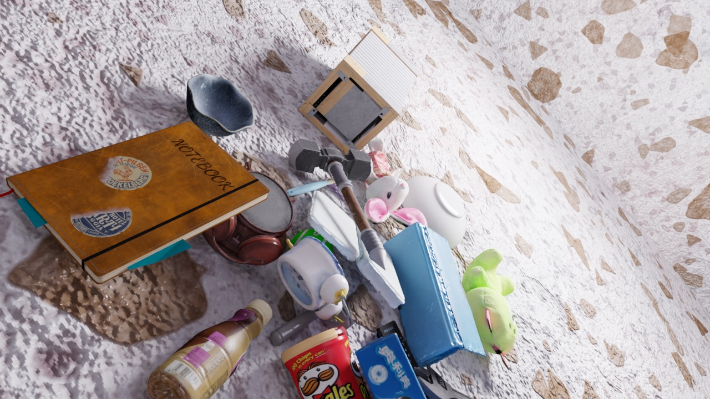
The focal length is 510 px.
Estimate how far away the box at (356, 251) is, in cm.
78.4
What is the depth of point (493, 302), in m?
0.912
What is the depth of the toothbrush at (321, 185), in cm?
87.4
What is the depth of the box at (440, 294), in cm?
86.8
